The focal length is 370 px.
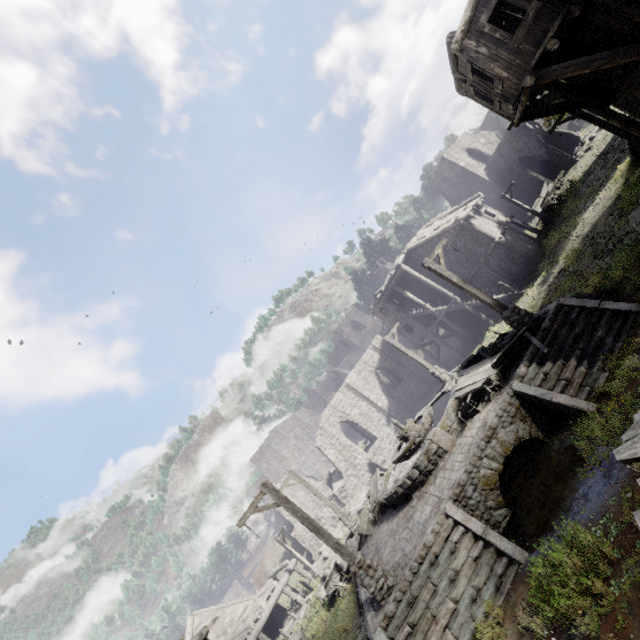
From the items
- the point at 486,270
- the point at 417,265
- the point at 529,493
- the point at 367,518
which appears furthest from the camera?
the point at 417,265

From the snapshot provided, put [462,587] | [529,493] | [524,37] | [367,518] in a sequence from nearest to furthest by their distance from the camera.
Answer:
[462,587] < [529,493] < [524,37] < [367,518]

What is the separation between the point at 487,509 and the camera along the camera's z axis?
10.6 m

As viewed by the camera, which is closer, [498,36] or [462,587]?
[462,587]

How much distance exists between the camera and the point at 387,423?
1454 inches

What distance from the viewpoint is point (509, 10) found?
12.9m

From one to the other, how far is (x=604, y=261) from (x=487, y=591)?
14.4m

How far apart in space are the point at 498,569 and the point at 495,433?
3.62 meters

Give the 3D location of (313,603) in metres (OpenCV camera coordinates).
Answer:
(-0.41, 19.90, 26.12)

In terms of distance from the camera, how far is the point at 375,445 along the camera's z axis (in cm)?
3612

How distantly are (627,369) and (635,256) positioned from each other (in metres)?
5.79

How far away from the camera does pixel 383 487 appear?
16.4m

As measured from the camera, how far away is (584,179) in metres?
27.6

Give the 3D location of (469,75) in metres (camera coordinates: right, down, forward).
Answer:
(5.57, -9.08, 13.46)

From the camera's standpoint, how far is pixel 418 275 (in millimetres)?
31073

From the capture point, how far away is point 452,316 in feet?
111

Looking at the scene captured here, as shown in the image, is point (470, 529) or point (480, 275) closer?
point (470, 529)

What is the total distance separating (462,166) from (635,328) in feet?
109

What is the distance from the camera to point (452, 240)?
29.9 m

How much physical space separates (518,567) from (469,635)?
194 cm

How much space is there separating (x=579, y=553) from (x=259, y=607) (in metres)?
26.5

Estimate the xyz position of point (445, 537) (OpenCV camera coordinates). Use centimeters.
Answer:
(351, 603, 1028)

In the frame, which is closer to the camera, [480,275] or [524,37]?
[524,37]
